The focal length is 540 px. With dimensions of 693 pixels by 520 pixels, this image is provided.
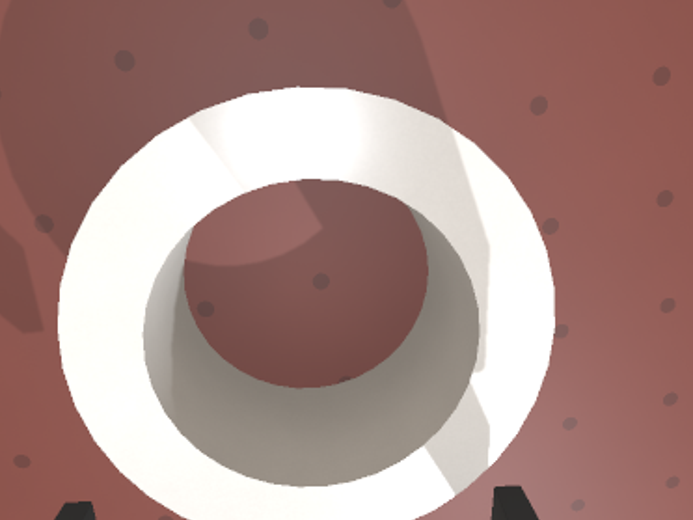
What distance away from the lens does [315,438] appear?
5.93 inches

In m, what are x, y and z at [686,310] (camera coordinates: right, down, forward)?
(0.115, 0.017, 0.184)

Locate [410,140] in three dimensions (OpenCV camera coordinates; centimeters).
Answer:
(1.3, -2.4, 11.0)

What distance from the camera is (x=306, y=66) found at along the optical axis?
0.149 meters

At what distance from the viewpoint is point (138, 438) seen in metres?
0.123

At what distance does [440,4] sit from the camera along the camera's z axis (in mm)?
149

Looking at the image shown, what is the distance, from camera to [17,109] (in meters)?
0.145

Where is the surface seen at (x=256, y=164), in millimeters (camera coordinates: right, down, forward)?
(-18, -19, 108)

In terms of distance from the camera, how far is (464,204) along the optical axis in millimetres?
115

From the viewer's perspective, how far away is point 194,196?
0.109 metres

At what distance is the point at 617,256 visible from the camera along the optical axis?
6.90 inches

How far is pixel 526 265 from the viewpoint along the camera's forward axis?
0.396 ft
